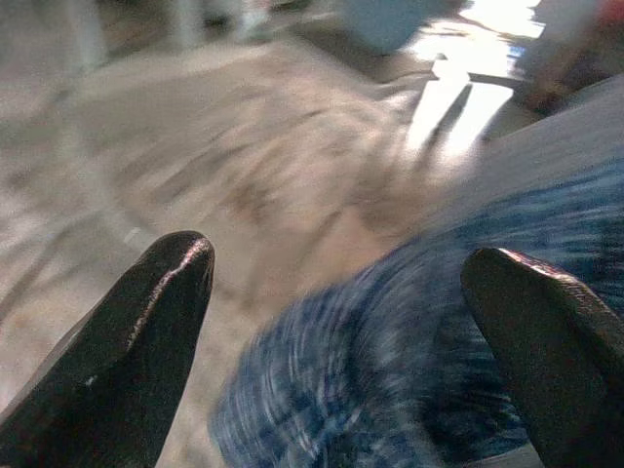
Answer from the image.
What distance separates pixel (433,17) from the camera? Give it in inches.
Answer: 40.4in.
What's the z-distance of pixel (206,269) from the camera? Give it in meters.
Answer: 0.092m.
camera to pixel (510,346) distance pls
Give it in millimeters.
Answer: 85mm.
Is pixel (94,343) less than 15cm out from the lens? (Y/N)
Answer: Y.
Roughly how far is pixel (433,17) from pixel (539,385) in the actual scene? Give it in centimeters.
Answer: 114.3cm.
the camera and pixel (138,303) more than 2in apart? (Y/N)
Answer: Y.
